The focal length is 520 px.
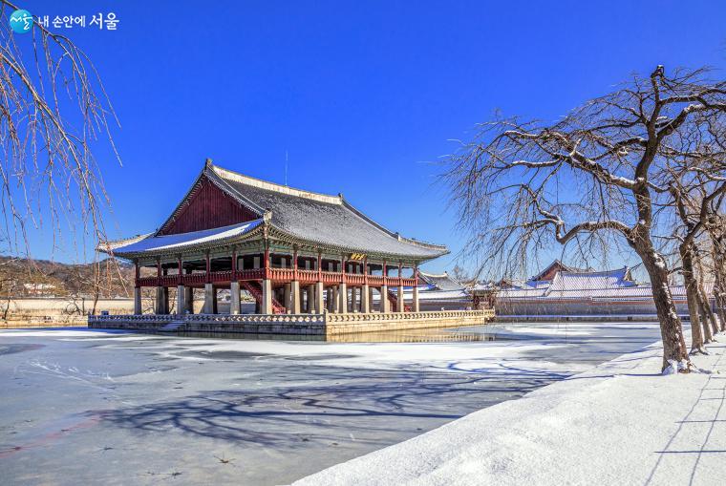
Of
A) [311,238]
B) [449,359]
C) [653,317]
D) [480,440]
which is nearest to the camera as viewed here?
[480,440]

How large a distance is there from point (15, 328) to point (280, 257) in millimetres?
22064

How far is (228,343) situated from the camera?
22.8m

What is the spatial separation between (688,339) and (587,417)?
16.3 m

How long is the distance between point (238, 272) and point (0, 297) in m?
24.3

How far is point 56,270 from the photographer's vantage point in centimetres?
331

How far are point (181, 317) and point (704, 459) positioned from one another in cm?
3328

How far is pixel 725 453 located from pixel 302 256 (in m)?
31.7

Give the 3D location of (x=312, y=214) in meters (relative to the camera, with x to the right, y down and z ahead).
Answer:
(-4.03, -2.30, 42.00)

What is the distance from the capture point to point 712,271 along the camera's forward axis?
561 inches

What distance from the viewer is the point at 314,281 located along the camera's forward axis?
35.0 meters

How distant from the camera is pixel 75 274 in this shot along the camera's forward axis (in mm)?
5941

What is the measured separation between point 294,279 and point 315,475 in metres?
29.1

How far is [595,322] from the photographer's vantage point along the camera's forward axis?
141 feet

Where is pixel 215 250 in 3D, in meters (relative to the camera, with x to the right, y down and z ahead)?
(-9.88, 0.51, 34.97)

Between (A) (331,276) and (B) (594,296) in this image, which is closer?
(A) (331,276)

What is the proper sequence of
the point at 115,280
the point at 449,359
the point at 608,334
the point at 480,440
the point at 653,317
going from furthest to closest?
the point at 653,317, the point at 608,334, the point at 449,359, the point at 480,440, the point at 115,280

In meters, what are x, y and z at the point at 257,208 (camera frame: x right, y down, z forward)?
(-6.85, -2.23, 33.91)

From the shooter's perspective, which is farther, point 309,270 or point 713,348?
point 309,270

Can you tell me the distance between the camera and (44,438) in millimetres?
5984

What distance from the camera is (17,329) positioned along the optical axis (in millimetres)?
38000

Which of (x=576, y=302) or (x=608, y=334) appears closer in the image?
(x=608, y=334)

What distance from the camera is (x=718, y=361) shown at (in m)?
11.1
